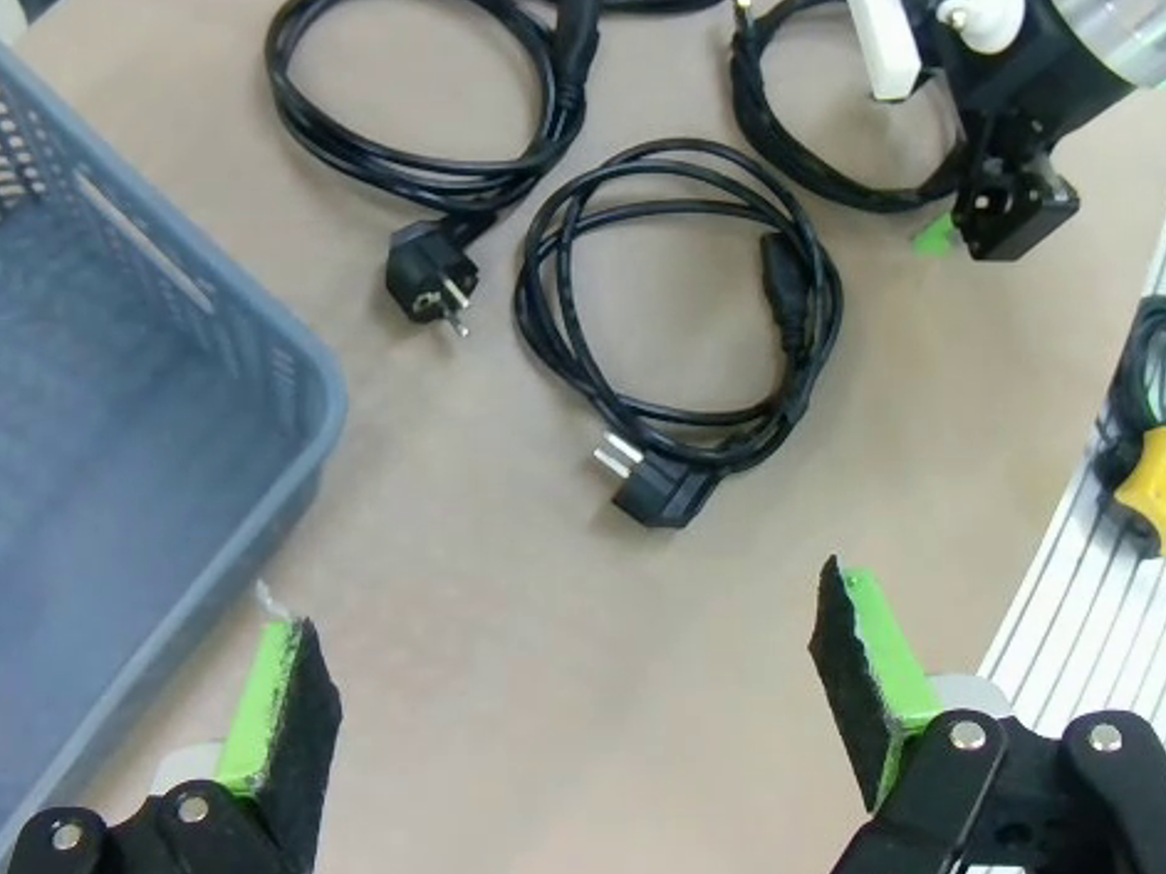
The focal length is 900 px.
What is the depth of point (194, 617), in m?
0.250
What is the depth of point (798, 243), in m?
0.434
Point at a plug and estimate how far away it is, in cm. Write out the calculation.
Location: (429, 278)
Edge pixels: (421, 322), (441, 223)
Apparent size = sqrt((441 - 421)^2 + (322 - 223)^2) = 101 px
Real size ≈ 4.4 cm
Distance = focal length * real size / apparent size = 900 * 4.4 / 101 = 39.2 cm
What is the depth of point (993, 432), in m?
0.460
